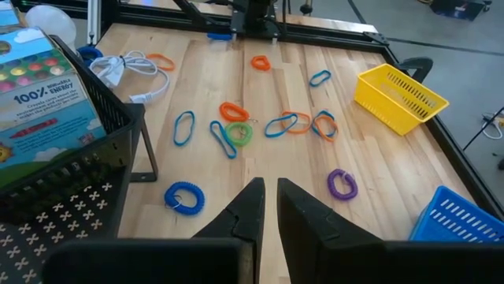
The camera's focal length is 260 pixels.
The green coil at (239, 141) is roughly 4.4 cm across.
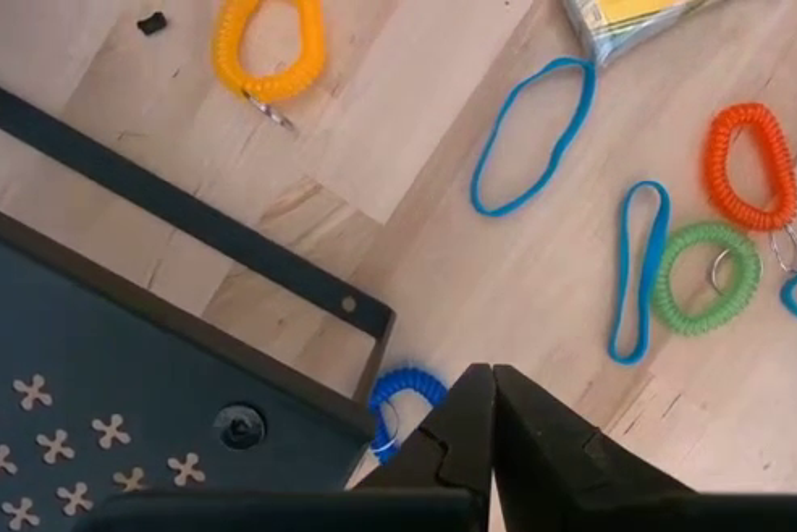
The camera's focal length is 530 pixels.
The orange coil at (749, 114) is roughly 3.8 cm across.
